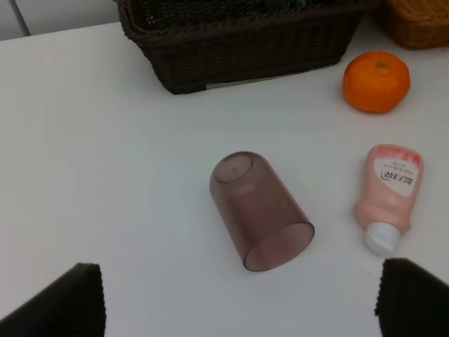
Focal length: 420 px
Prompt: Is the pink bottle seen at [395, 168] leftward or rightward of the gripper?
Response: right

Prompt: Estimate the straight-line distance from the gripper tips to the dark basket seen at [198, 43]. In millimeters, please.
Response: 354

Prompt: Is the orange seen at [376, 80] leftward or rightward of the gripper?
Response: right

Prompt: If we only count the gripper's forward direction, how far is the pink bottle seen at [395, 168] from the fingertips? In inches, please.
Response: 9.6

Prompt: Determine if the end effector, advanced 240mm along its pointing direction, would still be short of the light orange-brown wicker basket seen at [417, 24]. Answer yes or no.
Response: Yes

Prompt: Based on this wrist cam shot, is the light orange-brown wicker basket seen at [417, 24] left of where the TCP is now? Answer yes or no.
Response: No

